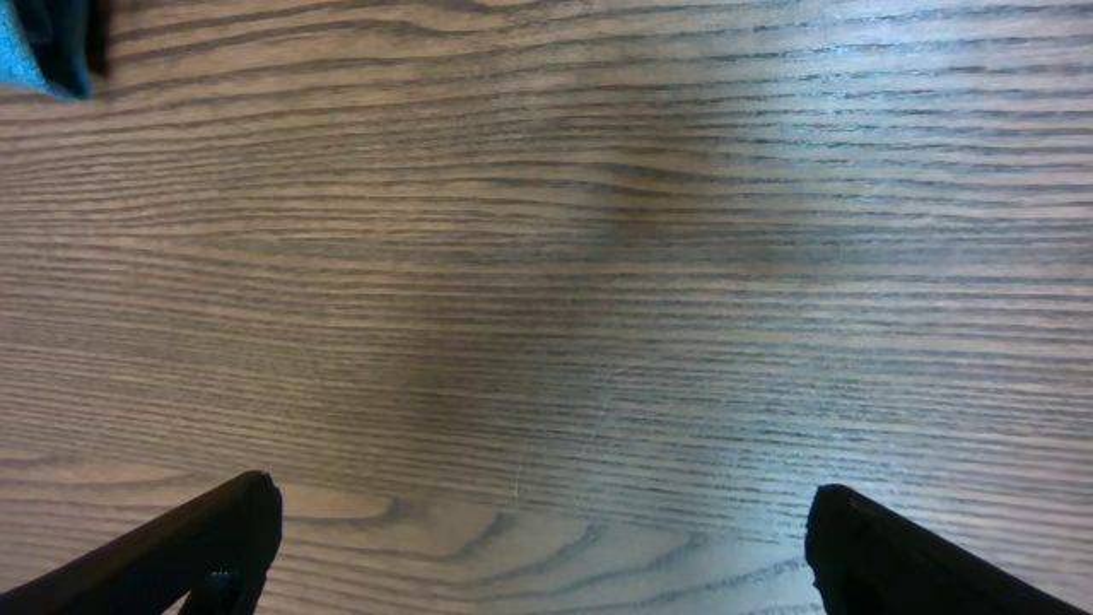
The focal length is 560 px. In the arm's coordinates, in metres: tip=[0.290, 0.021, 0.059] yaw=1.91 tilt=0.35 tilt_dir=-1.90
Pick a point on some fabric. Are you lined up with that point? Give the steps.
Fabric: at (28, 40)
Spot straight below the gripper: (610, 373)
Error right in the picture ≈ -0.155 m
Error up in the picture ≈ 0.089 m
Picture right, in the arm's axes = (cos(yaw), sin(yaw)) = (cos(1.91), sin(1.91)) = (-0.333, 0.943)
Picture up, in the arm's axes = (-sin(yaw), cos(yaw)) = (-0.943, -0.333)
Move = error right · picture right + error up · picture up = -0.155 · (-0.333, 0.943) + 0.089 · (-0.943, -0.333) = (-0.032, -0.176) m
New position = tip + move = (0.290, 0.021) + (-0.032, -0.176) = (0.258, -0.155) m
Length of the move = √((-0.032)² + (-0.176)²) = 0.179 m
Lined up (within 0.02 m)? 0.179 ≥ 0.02, so no
